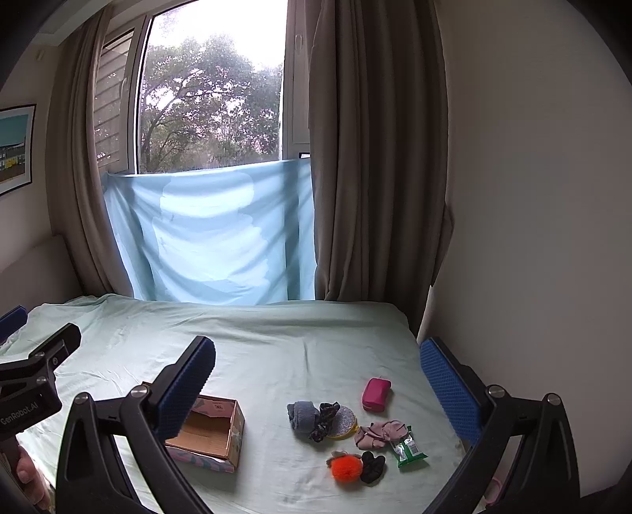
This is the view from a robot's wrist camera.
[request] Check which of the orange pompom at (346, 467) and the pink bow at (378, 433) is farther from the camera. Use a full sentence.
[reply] Depth comparison of the orange pompom at (346, 467) and the pink bow at (378, 433): the farther is the pink bow.
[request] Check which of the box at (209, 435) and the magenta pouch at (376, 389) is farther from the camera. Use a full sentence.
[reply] Depth comparison of the box at (209, 435) and the magenta pouch at (376, 389): the farther is the magenta pouch.
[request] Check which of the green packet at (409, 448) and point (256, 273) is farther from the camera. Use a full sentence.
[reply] Depth comparison of the green packet at (409, 448) and point (256, 273): the farther is point (256, 273).
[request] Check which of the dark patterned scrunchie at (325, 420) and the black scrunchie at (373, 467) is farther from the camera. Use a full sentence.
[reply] Depth comparison of the dark patterned scrunchie at (325, 420) and the black scrunchie at (373, 467): the farther is the dark patterned scrunchie.
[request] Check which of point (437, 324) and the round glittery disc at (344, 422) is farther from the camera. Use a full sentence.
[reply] Depth comparison of point (437, 324) and the round glittery disc at (344, 422): the farther is point (437, 324).
